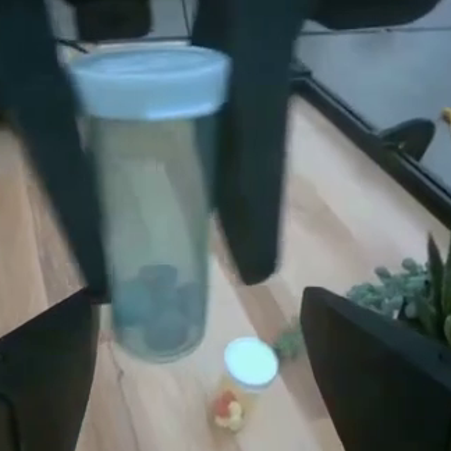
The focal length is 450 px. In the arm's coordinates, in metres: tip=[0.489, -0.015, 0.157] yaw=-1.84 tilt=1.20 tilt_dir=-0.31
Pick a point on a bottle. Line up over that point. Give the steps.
Bottle: pixel (149, 89)
Spot straight below the gripper: (202, 302)
Offset right in the image ≈ -0.017 m
Offset up in the image ≈ -0.005 m (measured in the arm's xy plane; from this camera angle, the point appears above the landing spot)
Image right, in the arm's axes = (cos(yaw), sin(yaw)) = (cos(-1.84), sin(-1.84)) = (-0.266, -0.964)
Image up, in the arm's axes = (-sin(yaw), cos(yaw)) = (0.964, -0.266)
Move = offset right · image right + offset up · image up = -0.017 · (-0.266, -0.964) + (-0.005) · (0.964, -0.266) = (0.000, 0.018) m
Goal = tip + move = (0.489, -0.015) + (0.000, 0.018) = (0.489, 0.003) m
Length of the move = √(0.000² + 0.018²) = 0.018 m
Already lined up (within 0.02 m)? 0.018 < 0.02, so yes
